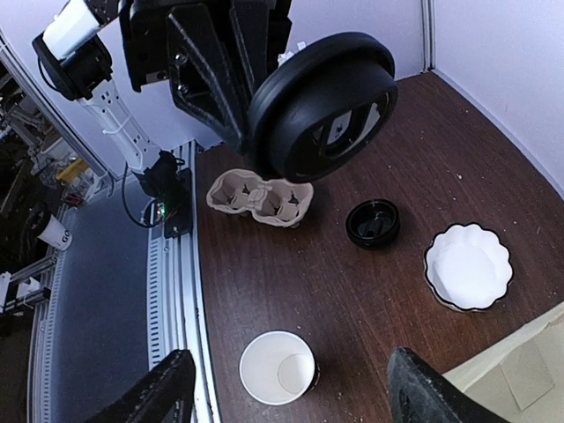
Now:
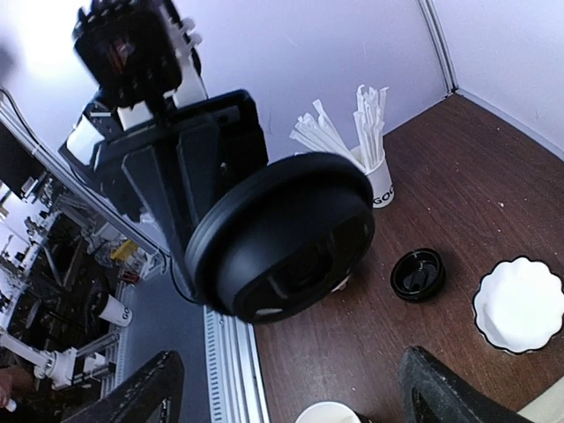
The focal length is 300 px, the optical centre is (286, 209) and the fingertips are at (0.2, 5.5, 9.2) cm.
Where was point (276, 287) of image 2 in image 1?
[317, 144]
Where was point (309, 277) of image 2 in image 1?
[335, 144]
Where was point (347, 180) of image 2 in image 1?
[383, 62]
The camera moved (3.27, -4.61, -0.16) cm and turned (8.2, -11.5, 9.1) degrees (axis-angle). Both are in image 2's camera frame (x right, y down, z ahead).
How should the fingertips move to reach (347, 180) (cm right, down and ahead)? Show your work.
In image 1: (383, 62)
Lens distortion: too large to triangulate
Depth ≈ 11.2 cm
Right of the camera = (x − centre x) × depth ÷ focal length = (347 − 286) × 11.2 ÷ 300 = 2.3 cm
Down from the camera = (y − centre y) × depth ÷ focal length = (180 − 209) × 11.2 ÷ 300 = -1.1 cm
Offset = (right, down, depth) − fingertips = (2.3, -1.1, 11.2) − (0.2, 5.5, 9.2) = (2.1, -6.6, 2.0) cm
If I closed now, would that point be between the fingertips? no
